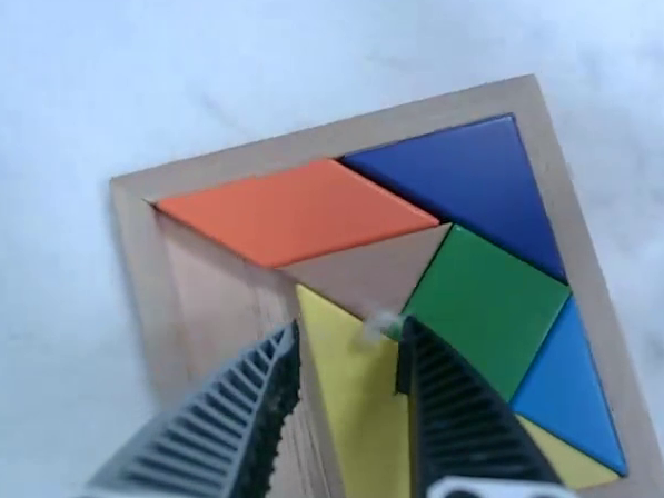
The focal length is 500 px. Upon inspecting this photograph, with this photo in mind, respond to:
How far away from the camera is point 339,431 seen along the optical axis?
13.7 centimetres

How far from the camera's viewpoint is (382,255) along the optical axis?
0.14m

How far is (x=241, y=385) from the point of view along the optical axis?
0.335ft

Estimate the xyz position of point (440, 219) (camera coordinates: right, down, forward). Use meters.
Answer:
(0.030, -0.008, 0.137)

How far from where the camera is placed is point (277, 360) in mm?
108

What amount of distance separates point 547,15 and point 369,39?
0.05 meters

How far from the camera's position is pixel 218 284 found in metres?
0.14

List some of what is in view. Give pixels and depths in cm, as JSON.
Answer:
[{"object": "yellow triangle", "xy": [355, 430], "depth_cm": 13.7}, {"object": "wooden tray", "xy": [136, 274], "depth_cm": 14.0}]

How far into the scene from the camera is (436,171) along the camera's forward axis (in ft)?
0.45

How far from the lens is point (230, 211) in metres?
0.14

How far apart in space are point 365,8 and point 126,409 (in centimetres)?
13.4

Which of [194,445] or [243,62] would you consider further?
[243,62]

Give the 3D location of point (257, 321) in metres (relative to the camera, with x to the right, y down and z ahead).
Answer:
(-0.021, 0.020, 0.140)

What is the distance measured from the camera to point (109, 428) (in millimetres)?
136

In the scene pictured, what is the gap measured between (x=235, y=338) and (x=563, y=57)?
0.414 feet

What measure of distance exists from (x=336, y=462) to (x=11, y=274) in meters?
0.10

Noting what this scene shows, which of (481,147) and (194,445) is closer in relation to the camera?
(194,445)
